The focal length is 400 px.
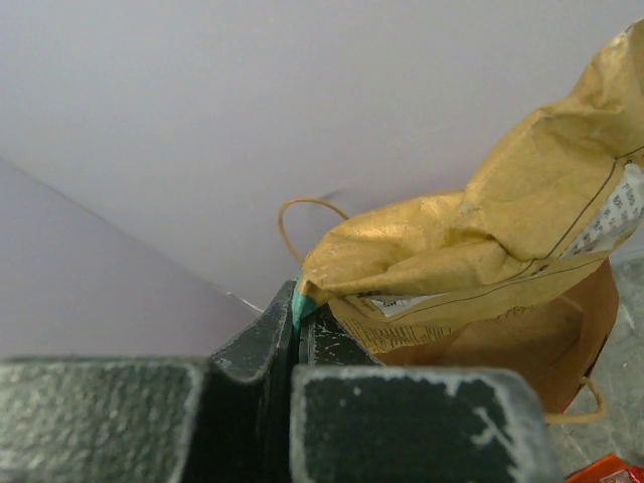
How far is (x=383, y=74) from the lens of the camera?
0.999 ft

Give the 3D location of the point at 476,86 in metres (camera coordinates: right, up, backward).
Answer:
(0.125, 0.127, -0.314)

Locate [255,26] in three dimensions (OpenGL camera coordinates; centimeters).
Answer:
(-4.6, 15.3, -27.5)

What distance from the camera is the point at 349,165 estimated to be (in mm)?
381

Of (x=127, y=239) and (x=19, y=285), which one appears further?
(x=127, y=239)

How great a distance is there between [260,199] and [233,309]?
0.224 metres

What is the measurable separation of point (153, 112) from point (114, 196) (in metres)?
0.123

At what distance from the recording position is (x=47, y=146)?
35.1 cm

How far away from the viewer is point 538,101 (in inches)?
12.84

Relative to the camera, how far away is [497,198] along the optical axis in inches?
4.90

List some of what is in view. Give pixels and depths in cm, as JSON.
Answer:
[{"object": "packet", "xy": [483, 221], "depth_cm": 12.6}]

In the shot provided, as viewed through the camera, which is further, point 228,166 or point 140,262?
point 140,262

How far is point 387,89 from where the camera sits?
0.314 m

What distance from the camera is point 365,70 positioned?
0.989 ft

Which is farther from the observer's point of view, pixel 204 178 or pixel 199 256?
pixel 199 256

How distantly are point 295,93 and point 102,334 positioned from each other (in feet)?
0.974

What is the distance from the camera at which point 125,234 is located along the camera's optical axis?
0.447 m

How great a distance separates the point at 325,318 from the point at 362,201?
32.7 cm
